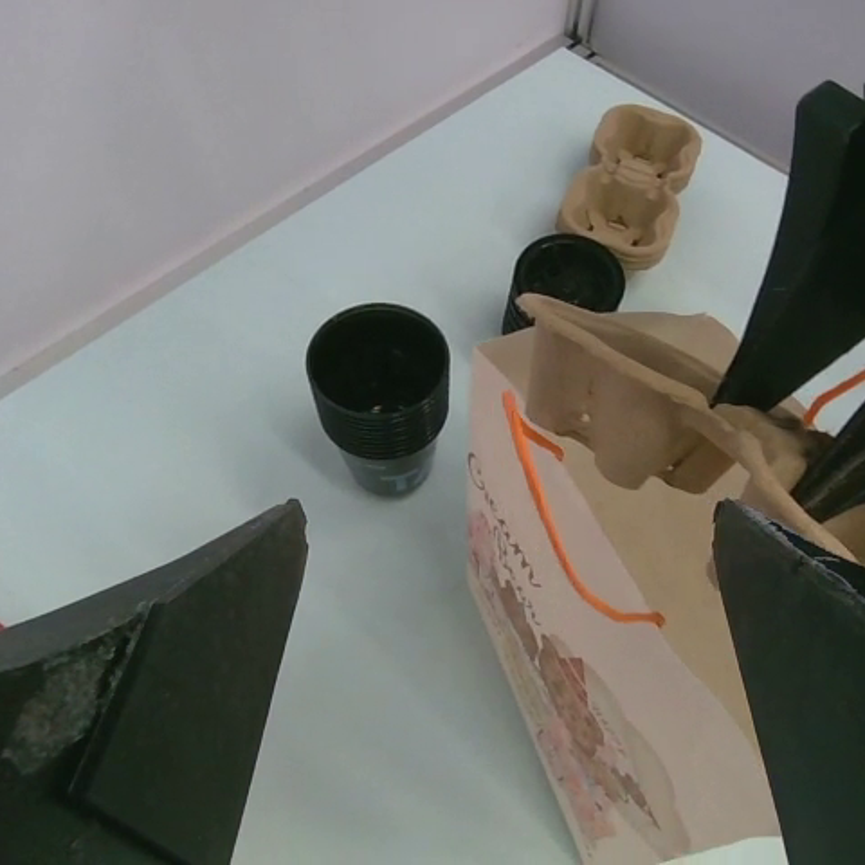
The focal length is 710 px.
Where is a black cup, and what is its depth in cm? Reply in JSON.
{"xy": [377, 388], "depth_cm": 50.5}
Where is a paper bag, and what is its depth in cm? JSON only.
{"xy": [563, 683], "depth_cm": 34.9}
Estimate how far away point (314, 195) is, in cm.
71.0
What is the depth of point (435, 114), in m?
0.794
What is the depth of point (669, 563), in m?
0.250
